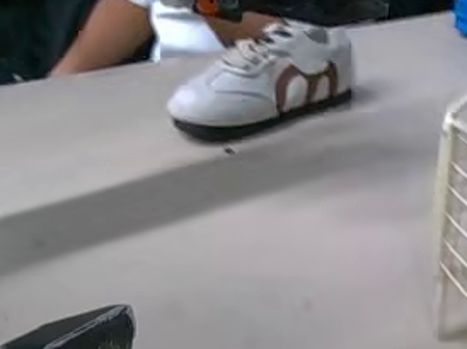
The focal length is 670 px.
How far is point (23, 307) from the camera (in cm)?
33.3
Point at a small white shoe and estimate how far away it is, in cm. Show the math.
Pixel: (265, 96)
Opposite edges: (167, 110), (350, 46)
Size in the image = sqrt((350 - 167)**2 + (110 - 46)**2) = 194 px
Real size ~ 15.1 cm
Depth = focal length * real size / size in the image = 670 * 15.1 / 194 = 52.1 cm
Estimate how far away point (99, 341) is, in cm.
8.7
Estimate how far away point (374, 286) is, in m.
0.340
